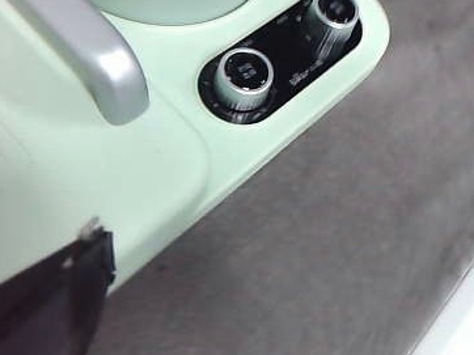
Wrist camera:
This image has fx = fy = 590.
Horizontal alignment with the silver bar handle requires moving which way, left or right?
For the silver bar handle, it's left.
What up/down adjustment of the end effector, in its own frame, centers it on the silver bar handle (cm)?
Jog 1.6 cm up.
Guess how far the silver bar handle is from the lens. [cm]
It's roughly 27.8 cm from the lens.
